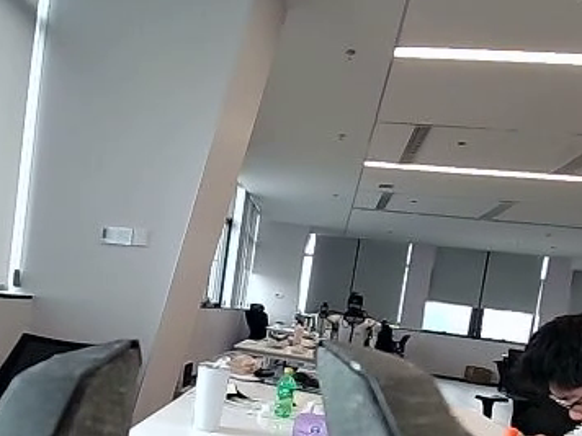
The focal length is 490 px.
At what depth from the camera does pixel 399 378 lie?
7.3 centimetres

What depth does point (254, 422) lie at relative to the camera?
4.497 feet

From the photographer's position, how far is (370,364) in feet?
0.25

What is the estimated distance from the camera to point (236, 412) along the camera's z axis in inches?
57.21

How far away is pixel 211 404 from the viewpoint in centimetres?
122.9
